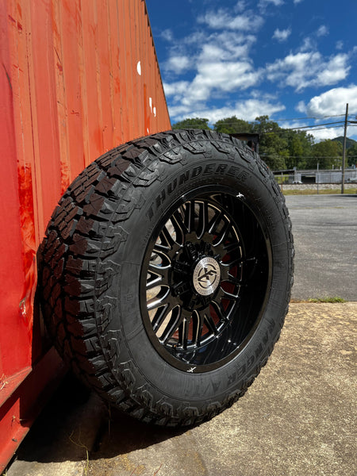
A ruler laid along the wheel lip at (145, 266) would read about 0.53 m.
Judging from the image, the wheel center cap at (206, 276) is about 0.12 m long.
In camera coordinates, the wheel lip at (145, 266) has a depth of 1.23 m.
